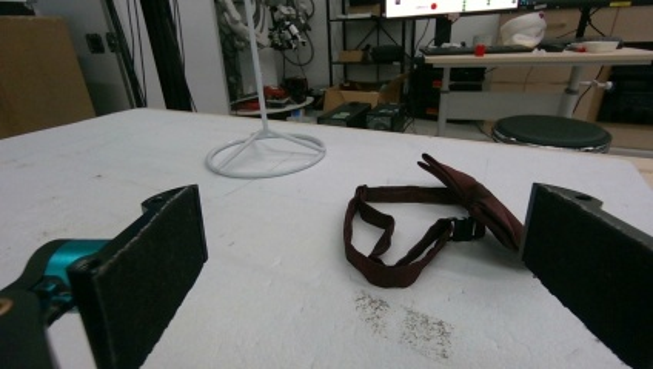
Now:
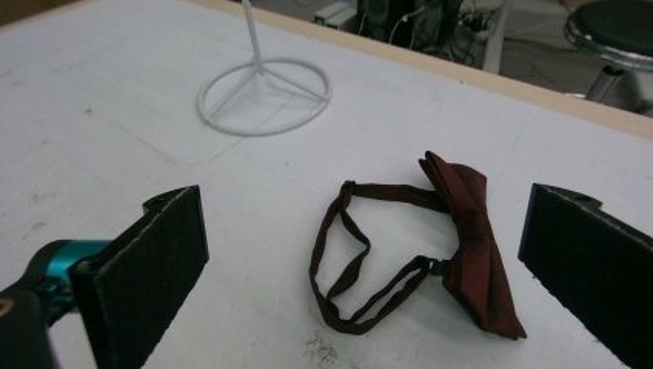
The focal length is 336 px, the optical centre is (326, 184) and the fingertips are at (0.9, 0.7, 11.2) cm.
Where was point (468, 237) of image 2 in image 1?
[477, 198]
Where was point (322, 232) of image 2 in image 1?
[348, 219]
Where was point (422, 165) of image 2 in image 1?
[422, 166]
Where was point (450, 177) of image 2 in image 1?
[448, 167]
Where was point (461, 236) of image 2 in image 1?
[470, 206]
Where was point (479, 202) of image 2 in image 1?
[476, 183]
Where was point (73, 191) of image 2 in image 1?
[87, 225]
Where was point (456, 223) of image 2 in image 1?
[463, 203]
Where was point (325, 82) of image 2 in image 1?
[318, 144]
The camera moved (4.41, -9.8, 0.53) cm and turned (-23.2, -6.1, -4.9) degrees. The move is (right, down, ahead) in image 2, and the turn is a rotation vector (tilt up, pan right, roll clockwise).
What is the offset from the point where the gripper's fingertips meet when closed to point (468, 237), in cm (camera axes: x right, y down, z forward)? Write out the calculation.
Same point in image 1: (477, 198)
Lens distortion: small
With the camera's turn undone = (477, 198) rotated by (23.2, 6.1, 4.9) degrees = (538, 70)
Shift in y = 70 - 237 = -167 px
Pixels from centre = 70 - 184 = -114 px
Depth = (focal length · move down - pixels from centre · move ahead) / shift = (336 · (-9.8) - (-114) · 0.53) / (-167) = (-3292.8 - (-60.42)) / (-167) = -3232.38 / (-167) = 19.4 cm
Right of the camera = (x - centre x) · depth / focal length = (468 - 326) · 19.4 / 336 = 8.2 cm
Down from the camera = (y - centre y) · depth / focal length = (237 - 184) · 19.4 / 336 = 3.1 cm
From the fingertips = (right, down, depth) - fingertips = (8.2, 3.1, 19.4) - (0.9, 0.7, 11.2) = (7.3, 2.4, 8.2) cm
Would the fingertips close on that exact spot? no
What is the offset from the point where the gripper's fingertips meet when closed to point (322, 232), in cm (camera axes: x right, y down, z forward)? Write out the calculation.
Same point in image 1: (348, 219)
Lens distortion: small
With the camera's turn undone = (348, 219) rotated by (23.2, 6.1, 4.9) degrees = (389, 83)
Shift in y = 83 - 232 = -149 px
Pixels from centre = 83 - 184 = -101 px
Depth = (focal length · move down - pixels from centre · move ahead) / shift = (336 · (-9.8) - (-101) · 0.53) / (-149) = (-3292.8 - (-53.53)) / (-149) = -3239.27 / (-149) = 21.7 cm
Right of the camera = (x - centre x) · depth / focal length = (322 - 326) · 21.7 / 336 = -0.3 cm
Down from the camera = (y - centre y) · depth / focal length = (232 - 184) · 21.7 / 336 = 3.1 cm
From the fingertips = (right, down, depth) - fingertips = (-0.3, 3.1, 21.7) - (0.9, 0.7, 11.2) = (-1.2, 2.4, 10.5) cm
Would the fingertips close on that exact spot? no
